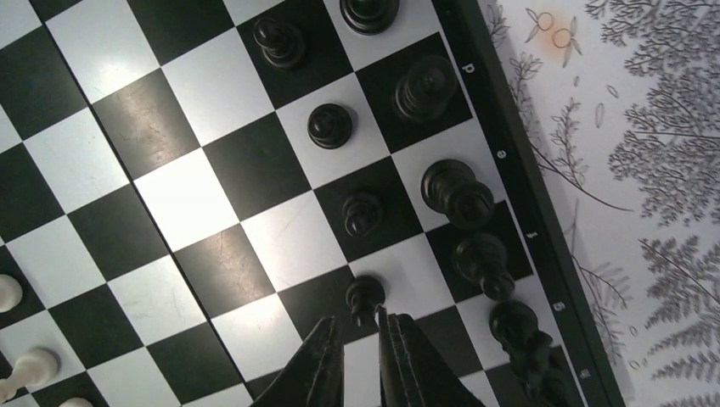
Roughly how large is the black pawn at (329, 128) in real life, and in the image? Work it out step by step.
True size ≈ 1.5 cm
Edge pixels: (329, 103), (329, 148)
Size in pixels = 148 - 103 = 45 px
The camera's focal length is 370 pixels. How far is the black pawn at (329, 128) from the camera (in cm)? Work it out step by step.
Depth = focal length × true size / size in pixels = 370 × 1.5 / 45 = 12.3 cm
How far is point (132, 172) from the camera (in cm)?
13.9
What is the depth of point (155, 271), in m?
0.147
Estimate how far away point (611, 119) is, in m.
0.139
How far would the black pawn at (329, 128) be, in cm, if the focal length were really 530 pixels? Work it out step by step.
Depth = focal length × true size / size in pixels = 530 × 1.5 / 45 = 17.7 cm
